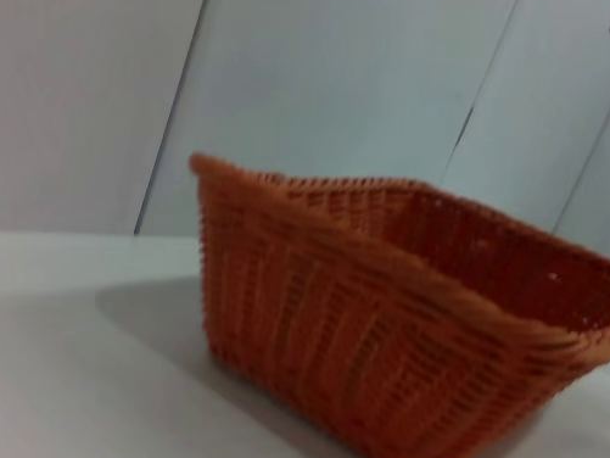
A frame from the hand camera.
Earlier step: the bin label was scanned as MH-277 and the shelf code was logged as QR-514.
depth check: the spot at (85, 94) vs the spot at (225, 236), which is farther the spot at (85, 94)
Please determine whether the spot at (602, 156) is closer to the camera than the basket at (387, 328). Return a boolean. false
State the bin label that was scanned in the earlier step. The bin label was scanned as MH-277.
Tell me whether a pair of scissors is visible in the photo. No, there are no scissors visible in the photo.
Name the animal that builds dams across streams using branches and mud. The beaver builds dams across streams using branches and mud.
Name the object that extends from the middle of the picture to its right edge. A reddish-orange woven basket.
is the camera less than 80 centimeters away from the spot at (160, 130)
Return a boolean. true
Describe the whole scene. A reddish-orange woven basket with an open top sits on a plain white surface. Behind it are pale panels with thin dark seams between them. The image is slightly blurry, and a soft shadow falls to the left of the basket.
